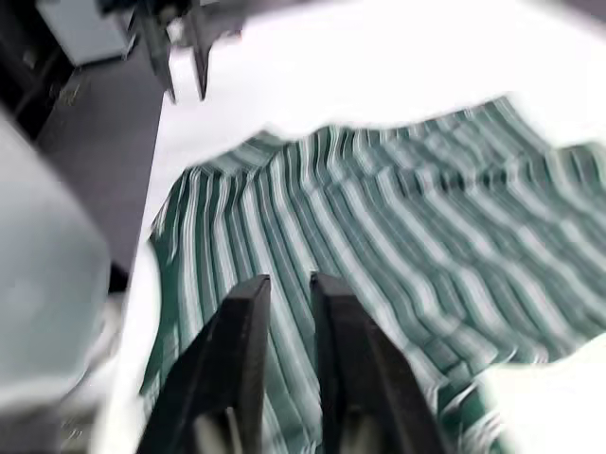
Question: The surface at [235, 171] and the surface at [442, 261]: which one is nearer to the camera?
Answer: surface at [442, 261]

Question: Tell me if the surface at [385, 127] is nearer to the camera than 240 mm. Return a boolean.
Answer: False

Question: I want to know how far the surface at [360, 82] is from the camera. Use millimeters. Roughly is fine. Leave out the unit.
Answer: 425

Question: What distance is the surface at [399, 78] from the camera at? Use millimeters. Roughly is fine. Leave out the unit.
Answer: 413

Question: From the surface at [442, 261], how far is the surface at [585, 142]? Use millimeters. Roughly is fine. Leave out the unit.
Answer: 206

